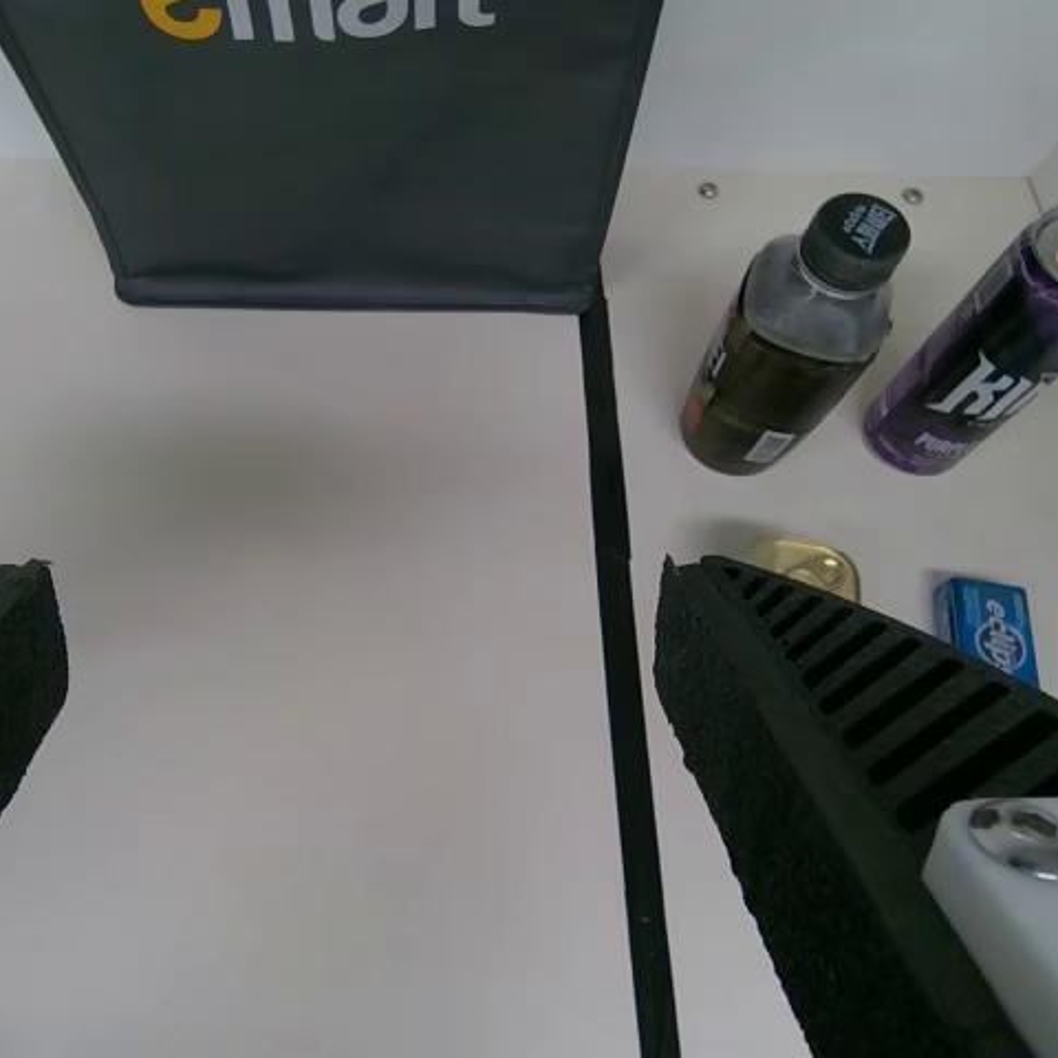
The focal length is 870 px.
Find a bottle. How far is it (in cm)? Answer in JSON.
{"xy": [801, 331], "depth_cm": 38.7}
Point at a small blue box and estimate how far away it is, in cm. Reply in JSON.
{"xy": [981, 616], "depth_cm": 43.3}
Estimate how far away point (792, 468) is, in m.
0.50
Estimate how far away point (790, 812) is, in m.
0.08
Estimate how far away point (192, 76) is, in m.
0.41
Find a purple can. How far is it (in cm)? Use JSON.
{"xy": [1050, 298], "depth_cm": 36.6}
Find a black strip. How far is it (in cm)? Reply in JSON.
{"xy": [600, 386], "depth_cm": 52.3}
